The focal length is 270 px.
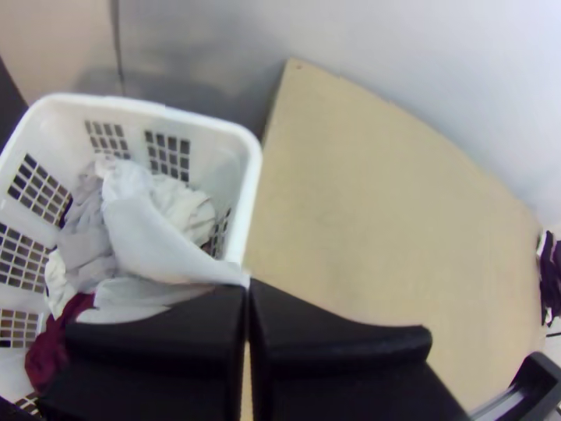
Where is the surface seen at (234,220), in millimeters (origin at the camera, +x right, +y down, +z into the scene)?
(-54, 11, 312)

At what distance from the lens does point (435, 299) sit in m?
0.38

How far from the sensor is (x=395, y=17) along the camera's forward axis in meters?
0.37

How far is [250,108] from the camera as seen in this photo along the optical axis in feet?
2.15

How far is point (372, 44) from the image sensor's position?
0.44m

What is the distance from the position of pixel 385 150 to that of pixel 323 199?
0.593 ft

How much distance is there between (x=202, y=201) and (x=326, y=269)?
0.24 m

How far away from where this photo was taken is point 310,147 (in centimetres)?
40.2

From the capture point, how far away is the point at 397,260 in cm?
38.1

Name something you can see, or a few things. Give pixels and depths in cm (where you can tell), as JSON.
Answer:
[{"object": "pale cloth", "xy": [152, 237]}, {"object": "white basket", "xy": [246, 196], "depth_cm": 32.5}]

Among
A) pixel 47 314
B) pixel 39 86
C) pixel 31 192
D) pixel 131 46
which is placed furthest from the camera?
pixel 39 86

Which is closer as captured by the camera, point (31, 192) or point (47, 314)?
point (31, 192)

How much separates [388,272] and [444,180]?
0.907ft

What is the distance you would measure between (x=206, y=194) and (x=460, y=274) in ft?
1.65

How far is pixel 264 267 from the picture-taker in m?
0.31

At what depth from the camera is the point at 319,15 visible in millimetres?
405

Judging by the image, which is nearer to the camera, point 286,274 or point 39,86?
point 286,274

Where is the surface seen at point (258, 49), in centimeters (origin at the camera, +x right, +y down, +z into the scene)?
(-3.7, -33.9, 49.3)
